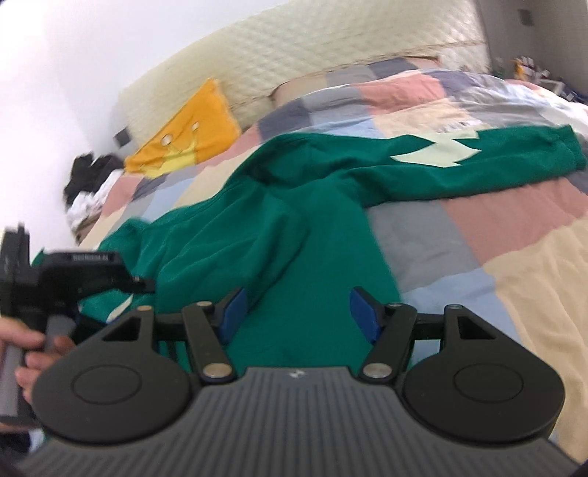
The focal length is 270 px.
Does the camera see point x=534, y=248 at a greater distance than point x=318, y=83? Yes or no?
No.
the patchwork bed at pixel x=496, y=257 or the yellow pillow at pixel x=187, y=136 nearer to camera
The patchwork bed.
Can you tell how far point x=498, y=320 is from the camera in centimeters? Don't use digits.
Eighteen centimetres.
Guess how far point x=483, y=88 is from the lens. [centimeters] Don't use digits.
Sixty-one centimetres.
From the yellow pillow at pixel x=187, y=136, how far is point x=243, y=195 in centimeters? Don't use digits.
Seventy-two centimetres.
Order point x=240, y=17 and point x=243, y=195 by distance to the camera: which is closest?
Point x=243, y=195.
